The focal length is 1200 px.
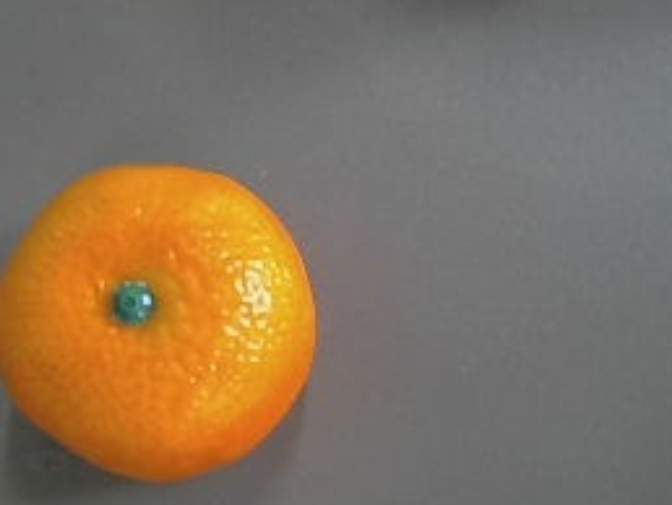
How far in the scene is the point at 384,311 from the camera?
0.299m

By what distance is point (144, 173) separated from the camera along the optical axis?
26.3 cm

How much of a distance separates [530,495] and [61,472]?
114mm

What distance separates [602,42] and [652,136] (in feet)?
0.092

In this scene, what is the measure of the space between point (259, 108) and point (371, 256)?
0.163 ft

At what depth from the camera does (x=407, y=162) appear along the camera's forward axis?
1.009ft

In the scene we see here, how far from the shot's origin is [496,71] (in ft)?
1.021

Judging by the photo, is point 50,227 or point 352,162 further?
point 352,162

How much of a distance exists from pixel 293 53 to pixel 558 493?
131 mm

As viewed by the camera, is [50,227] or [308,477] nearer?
[50,227]

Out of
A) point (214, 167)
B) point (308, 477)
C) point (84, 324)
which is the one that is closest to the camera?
point (84, 324)

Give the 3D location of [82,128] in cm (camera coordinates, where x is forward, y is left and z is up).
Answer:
(31.7, 6.7, 3.3)

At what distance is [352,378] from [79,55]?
0.114 metres

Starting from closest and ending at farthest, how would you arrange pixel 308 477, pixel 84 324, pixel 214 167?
pixel 84 324 → pixel 308 477 → pixel 214 167

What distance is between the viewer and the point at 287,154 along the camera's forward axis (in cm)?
31.1

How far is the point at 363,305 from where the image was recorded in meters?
0.300

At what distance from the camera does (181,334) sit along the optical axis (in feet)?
0.808

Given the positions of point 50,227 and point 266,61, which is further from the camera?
point 266,61

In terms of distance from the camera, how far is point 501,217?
30.2 cm

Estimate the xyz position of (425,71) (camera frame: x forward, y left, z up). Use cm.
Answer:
(31.3, -2.3, 4.7)

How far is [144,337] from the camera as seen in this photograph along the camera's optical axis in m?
0.247

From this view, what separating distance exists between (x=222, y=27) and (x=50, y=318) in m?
0.106

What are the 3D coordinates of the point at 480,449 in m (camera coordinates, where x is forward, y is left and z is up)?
(0.290, -0.035, -0.047)
